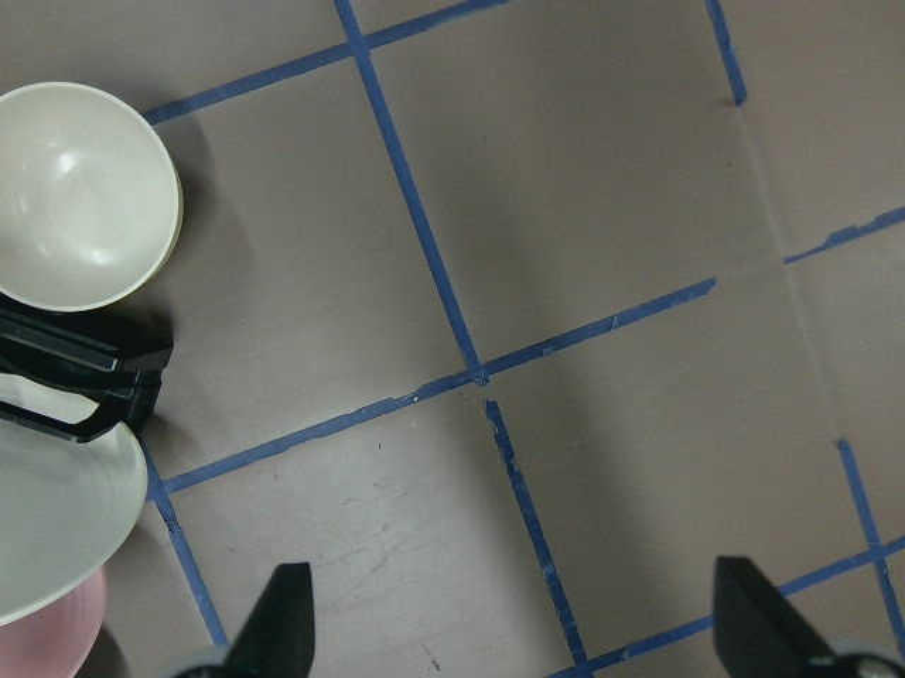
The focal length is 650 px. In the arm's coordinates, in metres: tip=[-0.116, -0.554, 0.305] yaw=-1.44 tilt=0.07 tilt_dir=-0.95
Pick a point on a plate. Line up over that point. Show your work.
Plate: pixel (71, 495)
Spot straight below the gripper: (448, 389)
Gap right in the image ~ -0.233 m
Gap up in the image ~ -0.053 m
Image right, in the arm's axes = (cos(yaw), sin(yaw)) = (cos(-1.44), sin(-1.44)) = (0.130, -0.991)
Image up, in the arm's axes = (-sin(yaw), cos(yaw)) = (0.991, 0.130)
Move = gap right * image right + gap up * image up = -0.233 * (0.130, -0.991) + (-0.053) * (0.991, 0.130) = (-0.083, 0.224) m
Target = tip + move = (-0.116, -0.554) + (-0.083, 0.224) = (-0.199, -0.330) m
Length of the move = sqrt((-0.083)**2 + 0.224**2) = 0.239 m
Already lined up (within 0.02 m)? 0.239 >= 0.02, so no
